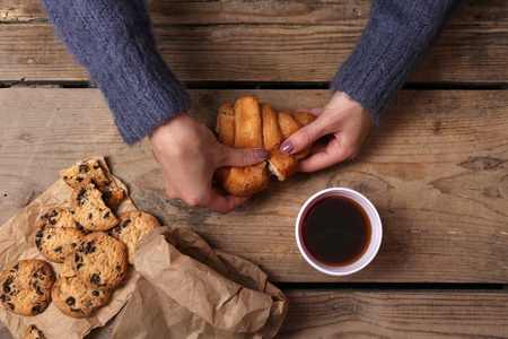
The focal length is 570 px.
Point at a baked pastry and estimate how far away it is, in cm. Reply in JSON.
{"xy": [257, 136], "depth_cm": 52.1}
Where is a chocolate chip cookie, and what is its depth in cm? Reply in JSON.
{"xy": [78, 297], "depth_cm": 53.9}
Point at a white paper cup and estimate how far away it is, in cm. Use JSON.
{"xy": [373, 234], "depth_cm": 52.6}
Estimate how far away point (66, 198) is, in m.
0.579
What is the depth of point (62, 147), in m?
0.585
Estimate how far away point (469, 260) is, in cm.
57.6
